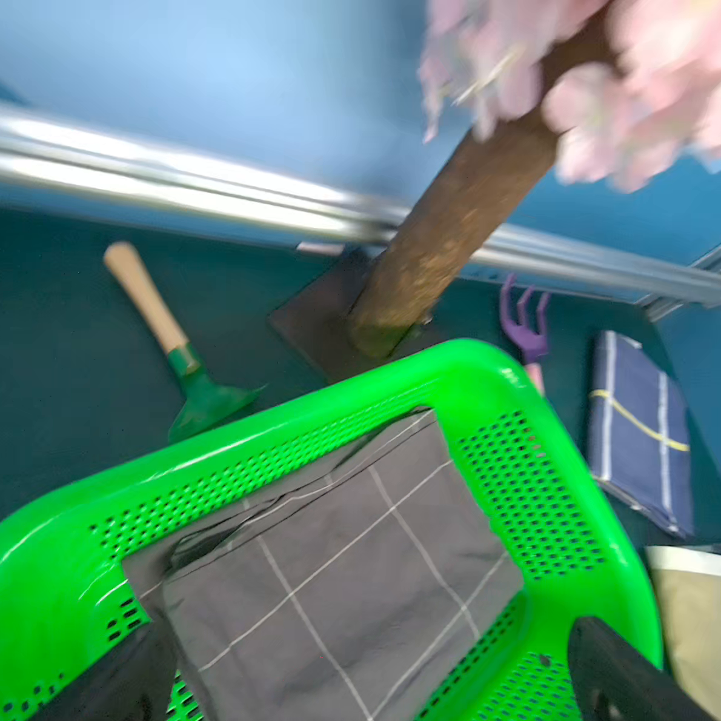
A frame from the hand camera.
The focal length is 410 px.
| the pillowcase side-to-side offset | Left: 1.1 in |
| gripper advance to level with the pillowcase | 4.6 in |
